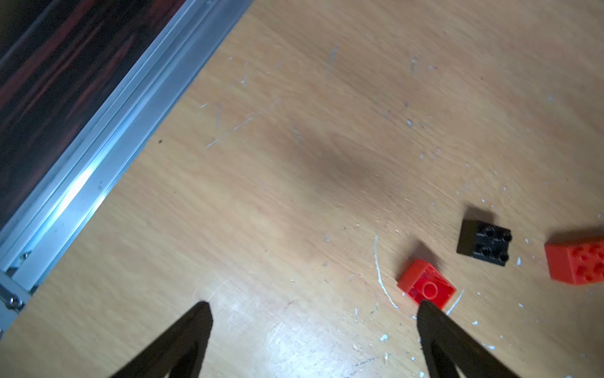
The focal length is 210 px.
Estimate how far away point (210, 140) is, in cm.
20.9
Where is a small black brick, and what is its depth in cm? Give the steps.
Location: (483, 243)
Opposite edges: (479, 259), (490, 223)
Span in the image = √((490 − 479)² + (259 − 223)²) = 38 px
Actual span ≈ 3.1 cm
Distance = focal length × actual span / span in the image = 210 × 3.1 / 38 = 17.1 cm
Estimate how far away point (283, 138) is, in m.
0.211
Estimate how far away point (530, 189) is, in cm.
21.4
